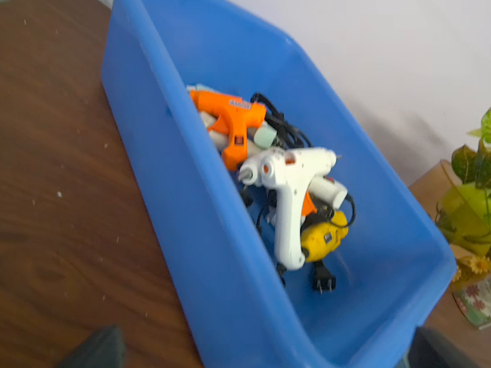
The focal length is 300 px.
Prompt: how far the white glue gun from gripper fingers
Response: 207 mm.

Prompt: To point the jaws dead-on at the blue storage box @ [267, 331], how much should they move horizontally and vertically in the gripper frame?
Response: Right: 3 mm, down: 41 mm.

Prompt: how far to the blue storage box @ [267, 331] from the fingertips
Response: 51 mm.

